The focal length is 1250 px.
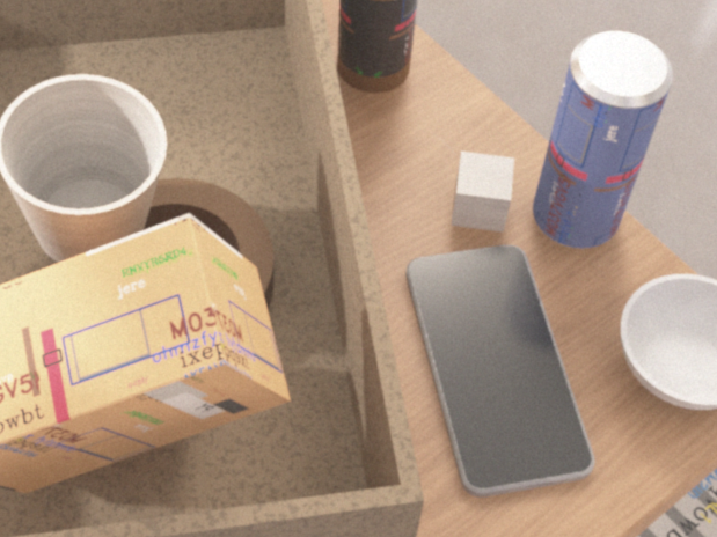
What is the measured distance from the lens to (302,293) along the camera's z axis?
0.708 metres

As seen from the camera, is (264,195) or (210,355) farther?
(264,195)

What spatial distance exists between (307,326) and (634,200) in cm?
65.1

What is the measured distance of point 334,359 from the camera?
685 mm

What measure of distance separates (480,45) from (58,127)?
0.750 meters

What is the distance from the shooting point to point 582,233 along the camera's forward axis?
72.0 centimetres

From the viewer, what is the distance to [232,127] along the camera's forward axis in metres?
0.774

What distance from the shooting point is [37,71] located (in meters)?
0.793

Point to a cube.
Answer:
(482, 191)

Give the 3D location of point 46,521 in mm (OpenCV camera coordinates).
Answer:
(-156, 127, 626)

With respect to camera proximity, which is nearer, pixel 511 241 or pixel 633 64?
pixel 633 64

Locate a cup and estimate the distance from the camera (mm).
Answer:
[81, 161], 691 mm

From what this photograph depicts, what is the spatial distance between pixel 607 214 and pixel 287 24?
0.805 ft

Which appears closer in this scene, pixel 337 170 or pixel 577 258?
pixel 337 170

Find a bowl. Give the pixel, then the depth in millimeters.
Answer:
[695, 341], 700 millimeters

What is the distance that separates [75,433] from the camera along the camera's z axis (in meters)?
0.511

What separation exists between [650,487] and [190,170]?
1.064ft

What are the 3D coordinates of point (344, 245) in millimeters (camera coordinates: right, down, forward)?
(-7, -11, 625)

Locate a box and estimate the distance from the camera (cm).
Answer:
(94, 359), 49.6 cm

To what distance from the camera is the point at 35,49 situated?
804 millimetres

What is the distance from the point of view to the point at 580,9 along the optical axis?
46.04 inches
